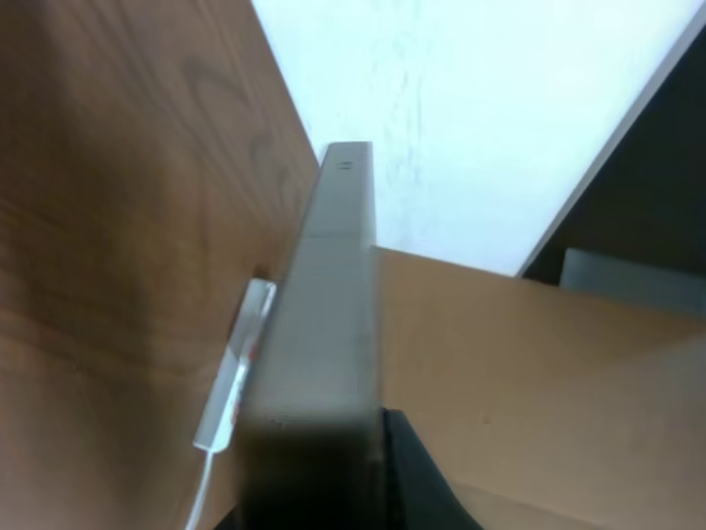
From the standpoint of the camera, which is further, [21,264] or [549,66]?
[549,66]

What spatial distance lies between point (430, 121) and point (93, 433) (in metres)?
0.46

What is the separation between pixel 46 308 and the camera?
0.984 ft

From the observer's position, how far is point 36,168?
0.881 ft

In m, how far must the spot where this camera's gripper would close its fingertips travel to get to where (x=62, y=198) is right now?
0.27

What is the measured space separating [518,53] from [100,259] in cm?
38.0

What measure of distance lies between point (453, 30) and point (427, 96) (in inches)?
4.08

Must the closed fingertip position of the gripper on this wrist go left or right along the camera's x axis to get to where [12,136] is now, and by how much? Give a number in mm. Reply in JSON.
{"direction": "left", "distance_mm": 179}

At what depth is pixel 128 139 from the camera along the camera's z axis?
13.17 inches

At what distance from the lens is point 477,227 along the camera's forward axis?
2.669 feet

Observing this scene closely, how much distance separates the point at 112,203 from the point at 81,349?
0.10 metres

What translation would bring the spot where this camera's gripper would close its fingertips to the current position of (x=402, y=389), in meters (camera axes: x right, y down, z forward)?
(0.098, 0.213, 0.851)

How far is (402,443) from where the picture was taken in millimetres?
78

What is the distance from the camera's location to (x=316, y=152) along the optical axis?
0.71 meters

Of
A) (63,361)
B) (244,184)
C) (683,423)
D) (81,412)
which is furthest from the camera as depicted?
(683,423)

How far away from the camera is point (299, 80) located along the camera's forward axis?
0.55 metres

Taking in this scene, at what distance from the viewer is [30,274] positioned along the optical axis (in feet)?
0.93

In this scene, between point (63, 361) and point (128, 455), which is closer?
point (63, 361)

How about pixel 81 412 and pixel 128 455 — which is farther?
pixel 128 455

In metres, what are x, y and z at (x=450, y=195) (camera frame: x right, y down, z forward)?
(0.150, -0.106, 0.726)

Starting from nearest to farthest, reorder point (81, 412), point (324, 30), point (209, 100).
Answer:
point (81, 412), point (209, 100), point (324, 30)

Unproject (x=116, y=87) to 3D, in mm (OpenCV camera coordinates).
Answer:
(-153, -115, 311)

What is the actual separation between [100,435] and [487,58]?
0.46 meters

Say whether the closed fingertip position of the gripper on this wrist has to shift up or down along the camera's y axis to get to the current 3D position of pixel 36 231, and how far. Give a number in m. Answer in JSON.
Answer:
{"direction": "up", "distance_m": 0.053}

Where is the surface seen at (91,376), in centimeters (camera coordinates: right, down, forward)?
(-19.3, 8.2, 35.6)

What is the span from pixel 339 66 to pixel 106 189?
284 millimetres

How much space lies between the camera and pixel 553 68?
422 mm
